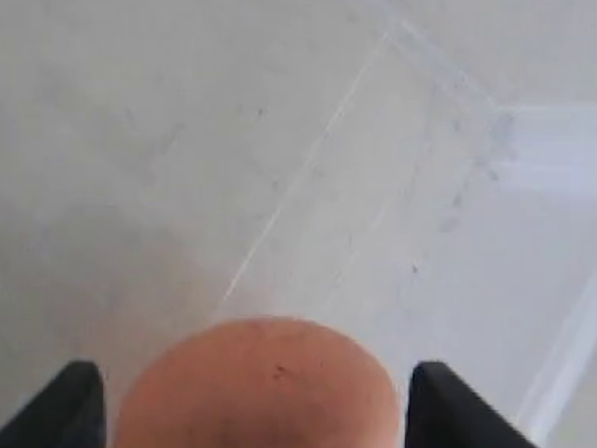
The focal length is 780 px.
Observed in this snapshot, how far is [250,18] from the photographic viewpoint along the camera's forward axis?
186 mm

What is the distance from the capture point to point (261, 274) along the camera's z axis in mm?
191

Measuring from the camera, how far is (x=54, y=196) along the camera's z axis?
16.9 centimetres

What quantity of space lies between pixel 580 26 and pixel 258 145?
10.8 cm

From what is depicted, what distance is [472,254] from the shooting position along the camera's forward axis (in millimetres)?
219

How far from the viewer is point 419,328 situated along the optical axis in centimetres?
21.2

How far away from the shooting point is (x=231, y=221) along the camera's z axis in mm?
186

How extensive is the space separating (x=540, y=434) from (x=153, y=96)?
14.9 cm

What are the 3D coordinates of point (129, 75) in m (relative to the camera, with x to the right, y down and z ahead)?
(-0.038, -0.033, 0.174)

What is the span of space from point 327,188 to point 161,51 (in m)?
0.053

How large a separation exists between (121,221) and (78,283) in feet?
0.054

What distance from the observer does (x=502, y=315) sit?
22.4 centimetres

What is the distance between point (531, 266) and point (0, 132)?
0.487 feet

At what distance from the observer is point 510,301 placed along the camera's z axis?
0.225 m

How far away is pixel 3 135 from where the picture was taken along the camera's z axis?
163mm

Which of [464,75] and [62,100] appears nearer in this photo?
[62,100]

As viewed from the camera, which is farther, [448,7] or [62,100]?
[448,7]

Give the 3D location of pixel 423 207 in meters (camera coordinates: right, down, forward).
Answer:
(0.033, -0.004, 0.210)

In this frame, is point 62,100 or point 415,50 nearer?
point 62,100

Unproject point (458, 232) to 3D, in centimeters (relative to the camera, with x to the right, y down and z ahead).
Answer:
(4.4, 0.2, 21.6)

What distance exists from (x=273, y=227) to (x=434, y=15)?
0.072 m
